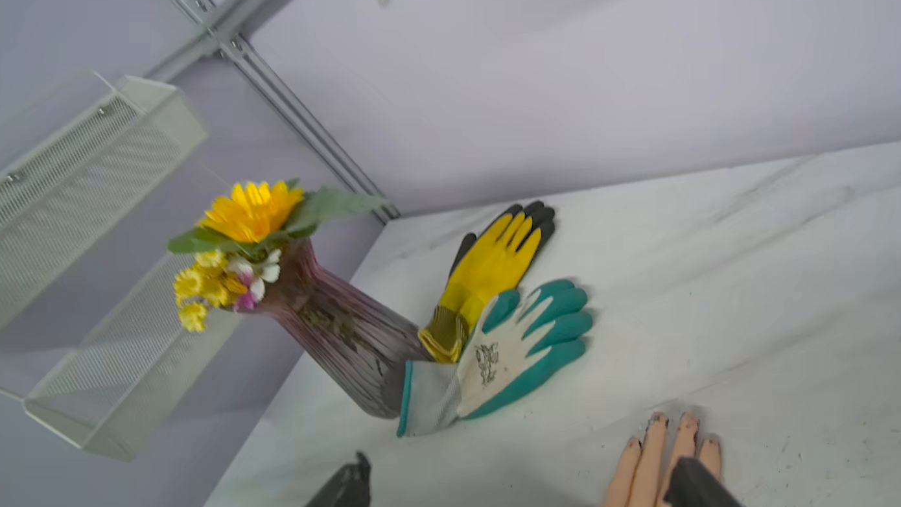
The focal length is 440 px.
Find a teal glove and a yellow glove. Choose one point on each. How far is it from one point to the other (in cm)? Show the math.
Teal glove: pixel (525, 340), depth: about 43.5 cm
Yellow glove: pixel (494, 262), depth: about 54.7 cm
Offset in the image plane: about 7.5 cm
Depth offset = 54.7 - 43.5 = 11.2 cm
Distance = sqrt(offset in the image plane^2 + depth offset^2) = sqrt(7.5^2 + 11.2^2) = 13.5 cm
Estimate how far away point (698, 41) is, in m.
0.418
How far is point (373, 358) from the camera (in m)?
0.462
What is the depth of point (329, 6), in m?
0.566
